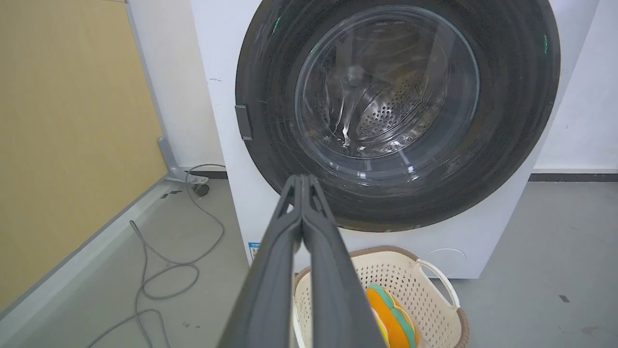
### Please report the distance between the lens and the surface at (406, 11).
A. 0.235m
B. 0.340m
B.

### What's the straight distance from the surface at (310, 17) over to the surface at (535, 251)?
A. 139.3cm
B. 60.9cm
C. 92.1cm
C.

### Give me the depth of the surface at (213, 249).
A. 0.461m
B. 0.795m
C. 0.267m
B.

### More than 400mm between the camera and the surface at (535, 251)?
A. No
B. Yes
B.

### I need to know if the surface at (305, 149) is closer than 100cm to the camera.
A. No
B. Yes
B.

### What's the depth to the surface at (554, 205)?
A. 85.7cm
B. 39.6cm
A.

